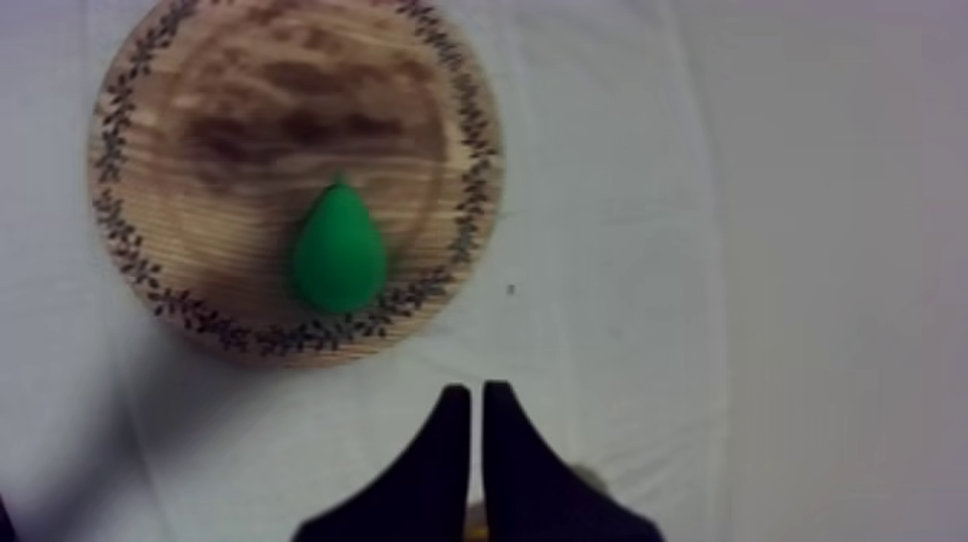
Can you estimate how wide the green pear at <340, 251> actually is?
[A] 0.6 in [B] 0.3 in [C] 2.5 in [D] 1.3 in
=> [C] 2.5 in
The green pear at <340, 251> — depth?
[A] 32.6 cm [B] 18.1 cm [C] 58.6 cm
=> [A] 32.6 cm
